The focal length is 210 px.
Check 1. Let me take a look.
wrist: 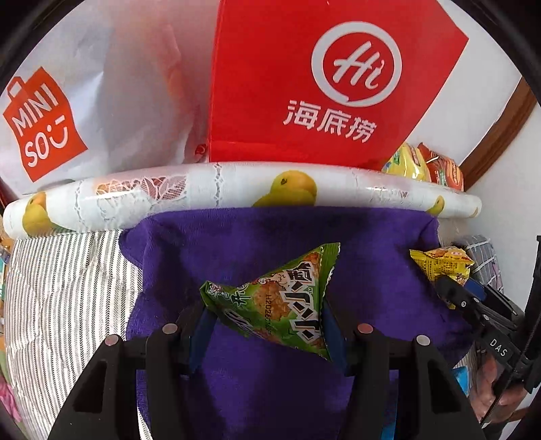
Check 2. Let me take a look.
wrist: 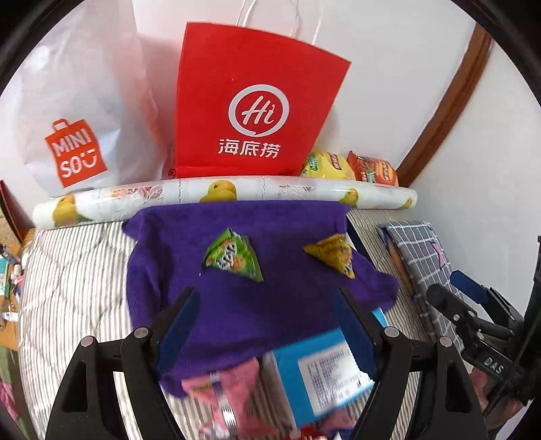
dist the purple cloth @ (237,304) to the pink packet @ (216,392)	4.5 inches.
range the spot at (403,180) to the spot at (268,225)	23.1 inches.
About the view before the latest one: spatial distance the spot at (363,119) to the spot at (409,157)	6.9 inches.
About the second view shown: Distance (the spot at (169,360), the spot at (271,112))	11.6 inches.
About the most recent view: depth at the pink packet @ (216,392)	5.8 inches.
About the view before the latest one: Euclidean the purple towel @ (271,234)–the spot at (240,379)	4.8 inches.
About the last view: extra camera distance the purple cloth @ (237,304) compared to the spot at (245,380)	3.2 inches.
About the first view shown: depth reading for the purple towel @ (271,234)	7.0 inches.
